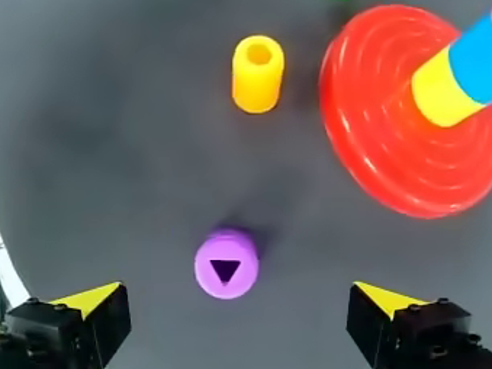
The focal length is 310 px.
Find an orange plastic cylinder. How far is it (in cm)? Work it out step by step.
Position in the image: (259, 53)
Edges: (232, 74), (282, 74)
Size in pixels = 282 − 232 = 50 px
Physical size ≈ 2.7 cm
Depth = focal length × physical size / size in pixels = 310 × 2.7 / 50 = 16.7 cm
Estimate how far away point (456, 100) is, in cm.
15.1
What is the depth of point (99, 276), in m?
0.193
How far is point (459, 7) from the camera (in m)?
0.225
